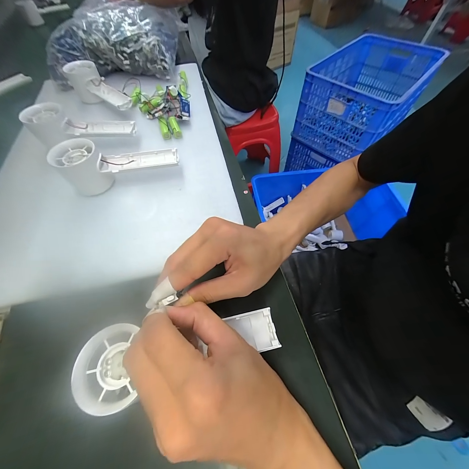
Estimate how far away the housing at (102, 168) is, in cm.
29.3
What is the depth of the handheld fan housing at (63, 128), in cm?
33.8
